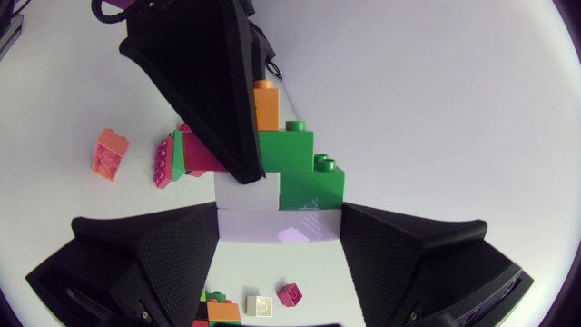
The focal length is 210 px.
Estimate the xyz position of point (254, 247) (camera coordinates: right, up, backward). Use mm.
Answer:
(-46, -154, -310)

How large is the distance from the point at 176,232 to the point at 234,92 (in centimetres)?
5.6

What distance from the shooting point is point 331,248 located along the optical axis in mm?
514

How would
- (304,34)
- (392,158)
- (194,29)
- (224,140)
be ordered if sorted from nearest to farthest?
(194,29) < (224,140) < (392,158) < (304,34)

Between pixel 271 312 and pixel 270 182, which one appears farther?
pixel 271 312

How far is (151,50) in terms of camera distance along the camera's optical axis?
6.6 cm

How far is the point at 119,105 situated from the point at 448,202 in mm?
773

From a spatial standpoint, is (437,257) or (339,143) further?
(339,143)

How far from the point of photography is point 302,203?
10.8 cm

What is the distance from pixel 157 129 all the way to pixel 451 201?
0.717 meters

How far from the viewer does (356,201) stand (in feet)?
2.031

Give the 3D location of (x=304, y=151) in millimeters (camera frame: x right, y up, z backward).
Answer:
(11, 1, -106)

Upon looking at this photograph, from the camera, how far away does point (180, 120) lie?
31.3cm

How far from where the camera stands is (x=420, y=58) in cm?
53.4

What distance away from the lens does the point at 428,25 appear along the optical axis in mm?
509

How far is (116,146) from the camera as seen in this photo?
147 mm

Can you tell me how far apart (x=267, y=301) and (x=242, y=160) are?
256mm

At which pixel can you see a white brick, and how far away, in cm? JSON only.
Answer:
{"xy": [271, 193], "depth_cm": 10.7}
